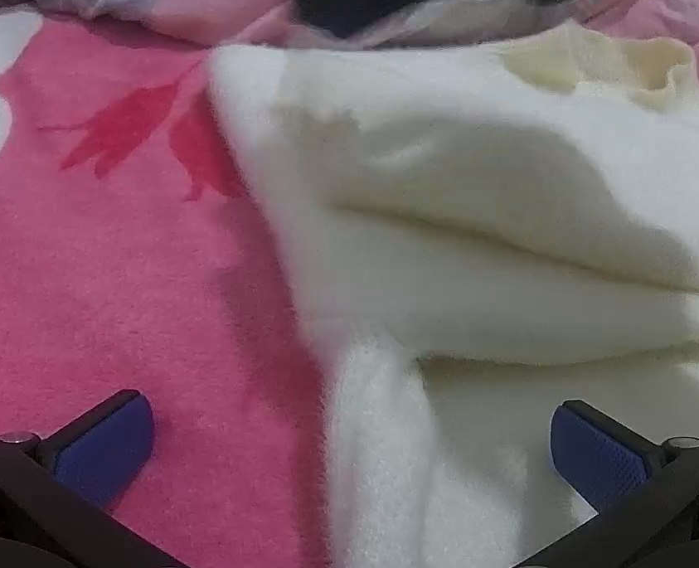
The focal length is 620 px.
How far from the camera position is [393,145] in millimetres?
199

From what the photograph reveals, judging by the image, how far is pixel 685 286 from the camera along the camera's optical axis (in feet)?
0.632

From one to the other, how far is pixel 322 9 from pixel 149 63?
0.588 feet

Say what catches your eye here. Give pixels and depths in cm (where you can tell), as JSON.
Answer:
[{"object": "cream fleece garment", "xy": [599, 211]}, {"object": "pink flowered bedsheet", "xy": [19, 293], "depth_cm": 16.8}]

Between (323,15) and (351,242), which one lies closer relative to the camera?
(323,15)

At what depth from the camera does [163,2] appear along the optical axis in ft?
0.968

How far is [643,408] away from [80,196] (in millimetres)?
201

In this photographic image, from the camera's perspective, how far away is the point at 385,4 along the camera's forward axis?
14.0cm

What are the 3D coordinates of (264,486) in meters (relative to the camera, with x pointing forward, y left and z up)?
(0.140, 0.020, -0.048)

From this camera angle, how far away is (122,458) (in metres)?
0.121

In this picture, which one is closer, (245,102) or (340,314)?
(340,314)

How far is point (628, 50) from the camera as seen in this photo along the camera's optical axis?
0.369 metres

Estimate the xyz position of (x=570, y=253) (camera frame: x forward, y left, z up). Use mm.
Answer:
(185, -69, 9)

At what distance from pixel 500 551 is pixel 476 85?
24.5 cm

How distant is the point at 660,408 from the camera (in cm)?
17.0

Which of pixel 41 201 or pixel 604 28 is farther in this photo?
pixel 604 28

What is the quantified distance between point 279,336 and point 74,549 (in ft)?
0.370

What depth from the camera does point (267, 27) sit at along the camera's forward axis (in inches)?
11.79
